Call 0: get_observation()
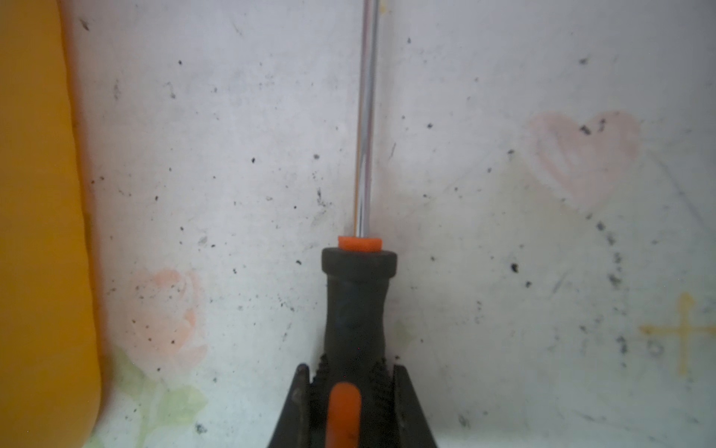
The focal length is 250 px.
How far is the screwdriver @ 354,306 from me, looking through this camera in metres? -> approx. 0.077 m
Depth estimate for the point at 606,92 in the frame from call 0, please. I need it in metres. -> approx. 0.083 m
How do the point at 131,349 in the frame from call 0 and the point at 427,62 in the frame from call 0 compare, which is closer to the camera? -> the point at 427,62 in the frame from call 0
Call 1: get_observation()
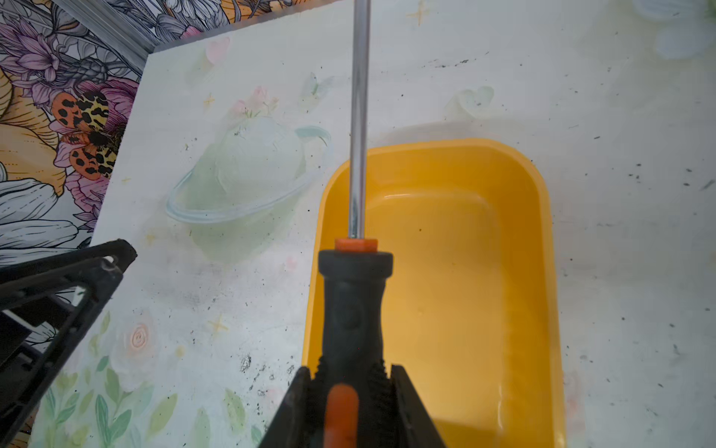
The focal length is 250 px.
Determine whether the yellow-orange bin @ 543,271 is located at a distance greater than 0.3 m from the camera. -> no
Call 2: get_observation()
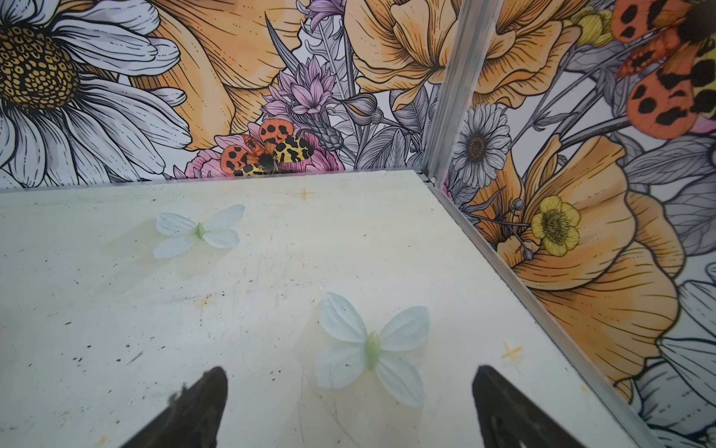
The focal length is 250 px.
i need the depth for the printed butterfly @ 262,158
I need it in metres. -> approx. 0.425 m
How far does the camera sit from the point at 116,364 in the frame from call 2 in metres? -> approx. 0.192 m
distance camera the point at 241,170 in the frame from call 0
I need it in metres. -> approx. 0.101 m
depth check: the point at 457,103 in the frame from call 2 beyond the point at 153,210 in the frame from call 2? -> yes
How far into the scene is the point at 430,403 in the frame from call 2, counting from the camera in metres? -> approx. 0.187 m
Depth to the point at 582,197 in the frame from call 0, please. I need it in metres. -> approx. 0.086 m
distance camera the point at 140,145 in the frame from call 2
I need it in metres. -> approx. 0.369 m
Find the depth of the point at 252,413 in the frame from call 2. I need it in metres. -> approx. 0.175 m
